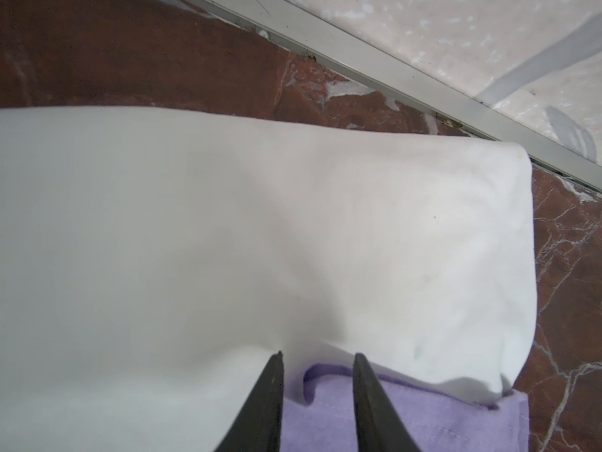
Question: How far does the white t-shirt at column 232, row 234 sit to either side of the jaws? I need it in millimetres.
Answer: 33 mm to the left

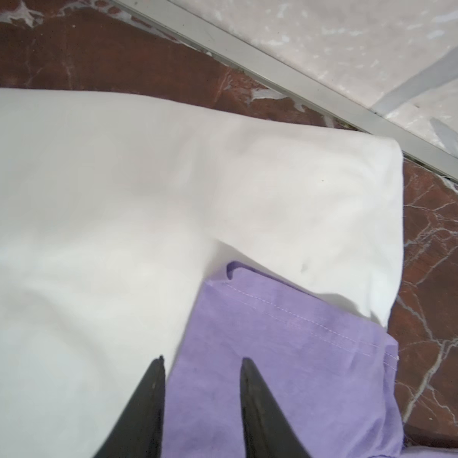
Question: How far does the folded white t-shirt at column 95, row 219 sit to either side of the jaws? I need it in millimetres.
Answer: 59 mm to the left

